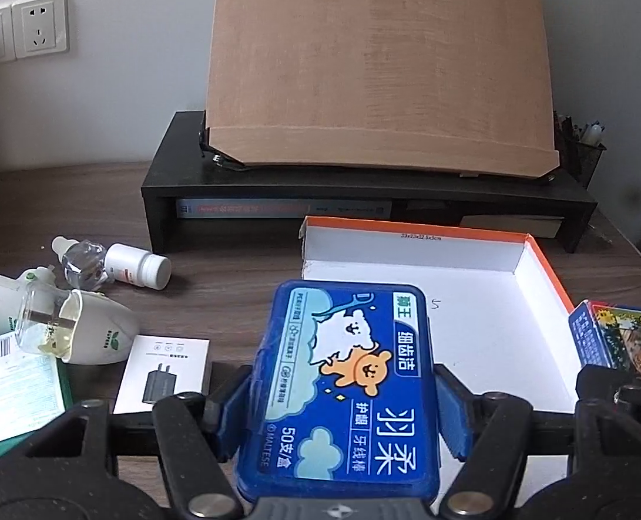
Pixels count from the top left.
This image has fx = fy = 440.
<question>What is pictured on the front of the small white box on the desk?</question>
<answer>A dark plug-in charger</answer>
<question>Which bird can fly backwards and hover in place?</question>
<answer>The hummingbird</answer>
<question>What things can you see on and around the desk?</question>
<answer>Blue floss box, open white box, bottles, small cartons, black stand, cardboard, pen holder, wall socket</answer>
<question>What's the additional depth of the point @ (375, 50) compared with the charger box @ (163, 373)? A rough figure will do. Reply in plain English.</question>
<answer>About 13 cm.</answer>
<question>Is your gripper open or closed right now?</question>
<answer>Your gripper is partly open, with its jaws on either side of a blue box.</answer>
